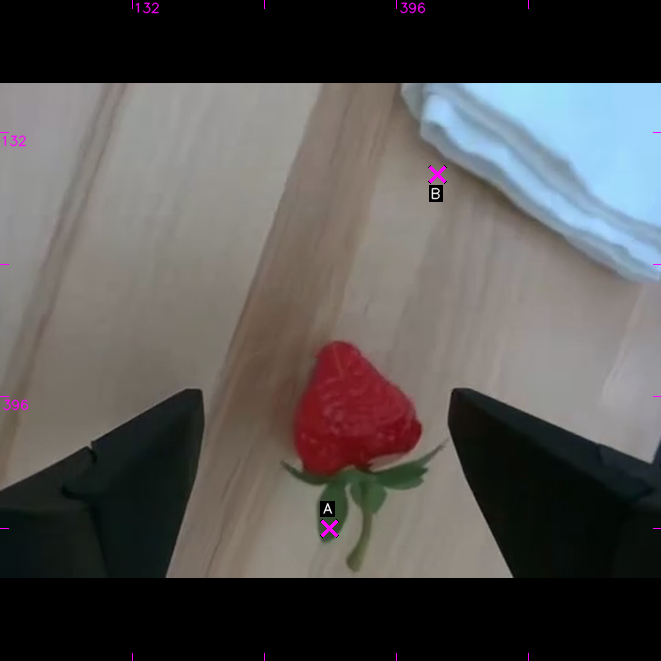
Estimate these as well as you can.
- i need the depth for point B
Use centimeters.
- About 13.3 cm from the camera.
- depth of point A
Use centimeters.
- About 13.6 cm.
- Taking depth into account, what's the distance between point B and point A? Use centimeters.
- Roughly 11.1 cm in a straight line.
